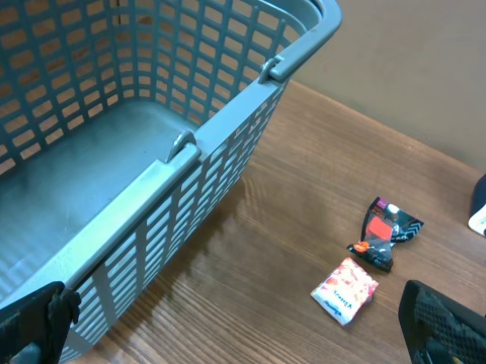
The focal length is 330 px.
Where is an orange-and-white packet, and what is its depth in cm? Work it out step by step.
Pixel: (347, 288)
Opposite edges: (326, 311), (365, 272)
Size in pixels = sqrt((365 - 326)^2 + (311 - 272)^2) = 55 px
Real size: about 7.2 cm
Distance = focal length * real size / size in pixels = 330 * 7.2 / 55 = 43.2 cm
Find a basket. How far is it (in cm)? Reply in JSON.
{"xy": [95, 102], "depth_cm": 48.3}
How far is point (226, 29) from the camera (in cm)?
39.6
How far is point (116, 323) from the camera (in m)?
0.36
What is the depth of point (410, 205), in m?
0.56
